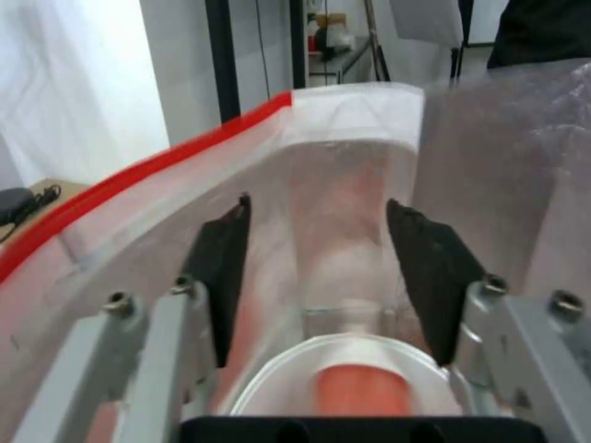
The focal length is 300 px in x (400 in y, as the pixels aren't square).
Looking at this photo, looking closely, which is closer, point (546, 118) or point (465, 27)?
point (546, 118)

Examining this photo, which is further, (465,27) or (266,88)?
(465,27)

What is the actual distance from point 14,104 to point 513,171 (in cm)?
123.6

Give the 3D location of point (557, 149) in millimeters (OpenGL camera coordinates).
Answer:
(167, 35, -189)

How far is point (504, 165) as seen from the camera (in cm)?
20.0

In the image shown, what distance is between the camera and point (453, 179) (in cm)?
21.1

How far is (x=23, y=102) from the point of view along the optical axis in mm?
875

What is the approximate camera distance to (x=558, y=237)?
8.14 inches

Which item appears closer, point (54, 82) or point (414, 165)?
point (414, 165)

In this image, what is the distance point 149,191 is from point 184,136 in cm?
63.8

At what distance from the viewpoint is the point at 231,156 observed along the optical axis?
0.671ft

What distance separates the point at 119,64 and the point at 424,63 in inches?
102.92

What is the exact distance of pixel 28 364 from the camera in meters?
0.127

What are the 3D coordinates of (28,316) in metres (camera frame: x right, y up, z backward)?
(-0.114, -0.030, -0.127)

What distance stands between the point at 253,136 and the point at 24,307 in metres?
0.140

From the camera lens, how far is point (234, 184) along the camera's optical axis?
208mm

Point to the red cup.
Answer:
[345, 378]

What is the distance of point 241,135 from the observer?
20.5 cm
